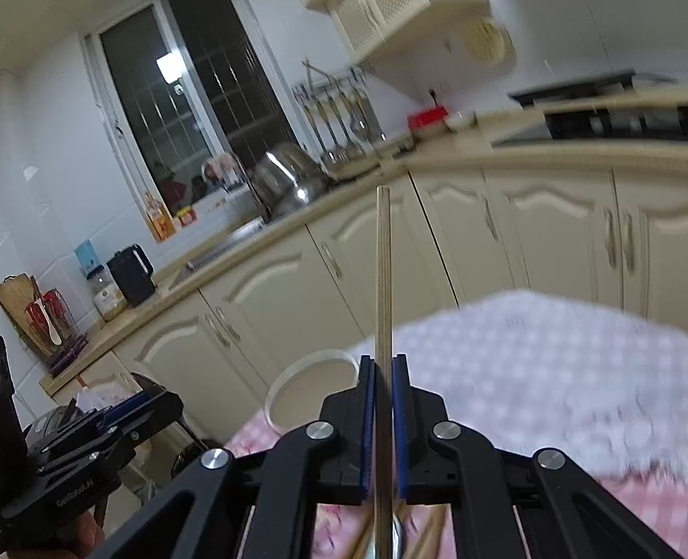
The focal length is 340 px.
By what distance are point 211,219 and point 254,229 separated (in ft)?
1.02

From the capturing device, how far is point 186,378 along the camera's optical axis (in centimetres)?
111.9

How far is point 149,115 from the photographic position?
4.586 feet

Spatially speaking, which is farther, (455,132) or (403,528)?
(455,132)

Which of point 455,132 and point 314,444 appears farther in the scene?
point 455,132

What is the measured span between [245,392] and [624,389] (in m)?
1.24

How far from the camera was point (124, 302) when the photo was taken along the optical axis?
4.444 feet

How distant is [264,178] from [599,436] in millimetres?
1389

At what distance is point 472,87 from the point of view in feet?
4.37

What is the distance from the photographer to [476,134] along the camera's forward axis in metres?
1.15

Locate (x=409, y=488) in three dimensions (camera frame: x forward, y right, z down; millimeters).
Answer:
(63, 13, 46)

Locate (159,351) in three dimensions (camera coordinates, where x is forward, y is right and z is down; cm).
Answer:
(106.5, -67.1, 25.3)

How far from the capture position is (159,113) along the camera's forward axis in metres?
1.42

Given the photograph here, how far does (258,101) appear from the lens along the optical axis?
61.76 inches

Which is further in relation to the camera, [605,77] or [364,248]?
[364,248]

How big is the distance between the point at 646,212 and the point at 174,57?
2048mm

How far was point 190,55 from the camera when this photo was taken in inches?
53.81
